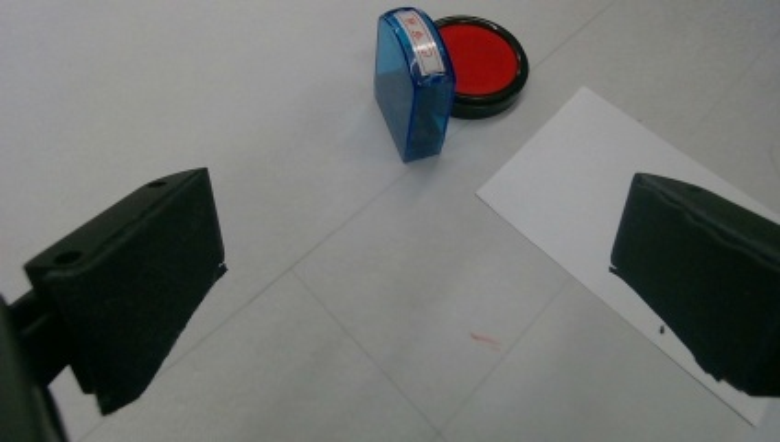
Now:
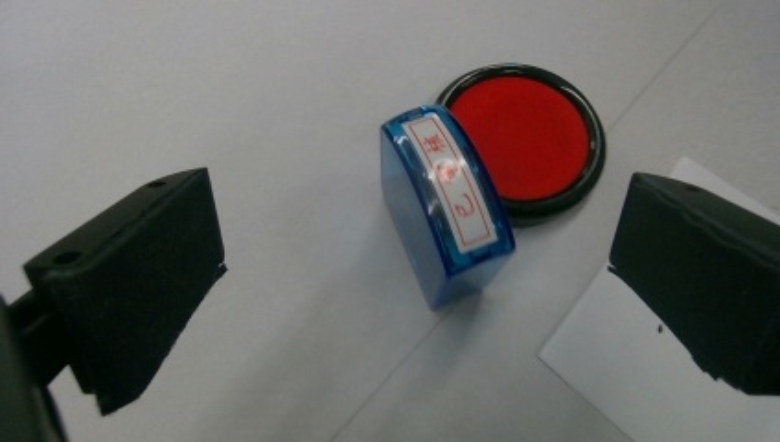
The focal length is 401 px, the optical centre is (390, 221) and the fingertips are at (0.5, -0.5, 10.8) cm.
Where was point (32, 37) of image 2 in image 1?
out of view
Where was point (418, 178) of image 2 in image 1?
[406, 49]
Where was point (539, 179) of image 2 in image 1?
[481, 83]
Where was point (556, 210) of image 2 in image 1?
[490, 104]
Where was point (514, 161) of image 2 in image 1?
[465, 72]
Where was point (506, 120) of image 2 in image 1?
[462, 49]
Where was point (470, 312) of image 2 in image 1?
[430, 166]
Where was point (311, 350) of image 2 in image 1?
[318, 182]
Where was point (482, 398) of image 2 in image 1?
[435, 216]
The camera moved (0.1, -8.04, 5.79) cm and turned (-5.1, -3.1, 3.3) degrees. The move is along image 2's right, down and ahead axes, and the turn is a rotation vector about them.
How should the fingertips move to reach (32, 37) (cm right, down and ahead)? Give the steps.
In image 1: out of view, so can't triangulate
Estimated depth ~ 19.3 cm
Right of the camera ~ -17.4 cm
Down from the camera ~ -8.9 cm
From the fingertips = (right, down, depth) - fingertips = (-17.4, -8.9, 19.3) - (0.5, -0.5, 10.8) = (-17.9, -8.4, 8.5) cm
Between the fingers? no
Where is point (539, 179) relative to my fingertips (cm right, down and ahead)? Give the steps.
In image 1: (481, 83)
Lens distortion: small
Without the rotation = (481, 83) rotated by (5.1, 3.1, -3.3) degrees = (498, 33)
Disparity in y = 33 - 179 = -146 px
Pixels from centre = 33 - 221 = -188 px
Depth = (focal length * move down - pixels from centre * move ahead) / disparity = (401 * (-8.04) - (-188) * 5.79) / (-146) = (-3224.04 - (-1088.52)) / (-146) = -2135.52 / (-146) = 14.6 cm
Right of the camera = (x - centre x) * depth / focal length = (539 - 390) * 14.6 / 401 = 5.4 cm
Down from the camera = (y - centre y) * depth / focal length = (179 - 221) * 14.6 / 401 = -1.5 cm
From the fingertips = (right, down, depth) - fingertips = (5.4, -1.5, 14.6) - (0.5, -0.5, 10.8) = (4.9, -1.0, 3.8) cm
Between the fingers? no
